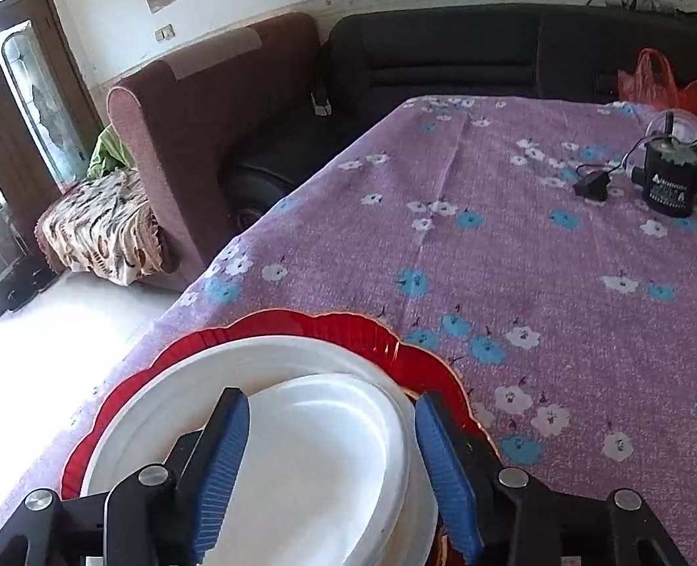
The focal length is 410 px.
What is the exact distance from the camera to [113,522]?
0.056 metres

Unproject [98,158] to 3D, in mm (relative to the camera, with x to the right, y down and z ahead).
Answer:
(-1576, -806, 2138)

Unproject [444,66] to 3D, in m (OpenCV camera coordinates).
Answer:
(0.345, -0.759, 1.254)

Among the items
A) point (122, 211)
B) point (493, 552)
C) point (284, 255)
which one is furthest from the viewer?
point (122, 211)

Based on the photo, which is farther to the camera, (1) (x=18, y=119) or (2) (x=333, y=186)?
(1) (x=18, y=119)

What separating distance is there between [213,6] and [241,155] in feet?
3.878

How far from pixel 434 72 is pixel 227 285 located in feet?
4.225

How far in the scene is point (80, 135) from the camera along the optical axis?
2512mm

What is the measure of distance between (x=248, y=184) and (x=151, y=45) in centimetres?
167.8

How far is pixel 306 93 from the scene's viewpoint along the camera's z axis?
1.553 m

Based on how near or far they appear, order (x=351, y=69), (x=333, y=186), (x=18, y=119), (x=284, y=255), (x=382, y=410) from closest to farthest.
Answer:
1. (x=382, y=410)
2. (x=284, y=255)
3. (x=333, y=186)
4. (x=351, y=69)
5. (x=18, y=119)

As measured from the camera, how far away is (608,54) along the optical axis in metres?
0.943

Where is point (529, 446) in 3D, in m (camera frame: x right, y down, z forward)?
(0.090, 0.080, 0.174)

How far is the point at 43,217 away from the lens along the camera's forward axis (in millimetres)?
1964

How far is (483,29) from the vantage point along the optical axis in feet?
3.737

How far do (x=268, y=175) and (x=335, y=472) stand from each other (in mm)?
1188

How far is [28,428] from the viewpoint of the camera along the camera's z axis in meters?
1.235

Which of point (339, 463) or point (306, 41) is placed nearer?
point (339, 463)

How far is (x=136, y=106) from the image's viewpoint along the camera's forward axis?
0.983 metres

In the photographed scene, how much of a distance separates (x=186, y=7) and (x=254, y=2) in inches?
19.60

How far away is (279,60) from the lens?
1406mm

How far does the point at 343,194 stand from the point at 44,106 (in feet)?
10.229
